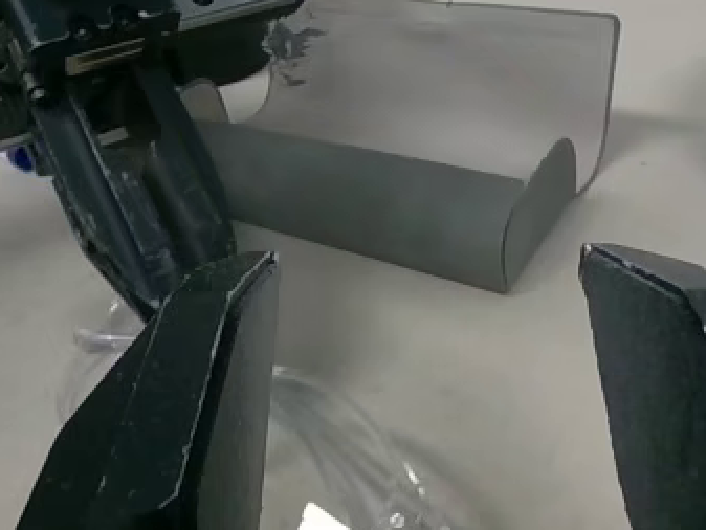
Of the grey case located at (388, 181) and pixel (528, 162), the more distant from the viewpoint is pixel (528, 162).
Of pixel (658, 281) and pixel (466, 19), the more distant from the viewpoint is pixel (466, 19).
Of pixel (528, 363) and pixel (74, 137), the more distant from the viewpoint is pixel (528, 363).
